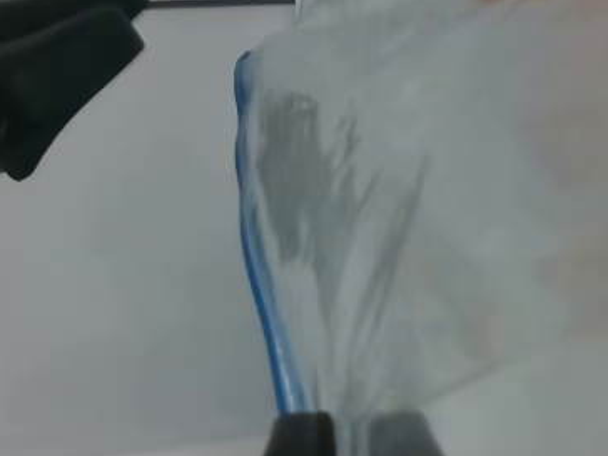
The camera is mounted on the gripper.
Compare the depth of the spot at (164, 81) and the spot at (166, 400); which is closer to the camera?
the spot at (164, 81)
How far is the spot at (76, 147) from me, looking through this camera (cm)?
72.5 cm
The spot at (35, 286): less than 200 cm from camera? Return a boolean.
true
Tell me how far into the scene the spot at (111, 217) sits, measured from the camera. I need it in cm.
75.1 cm
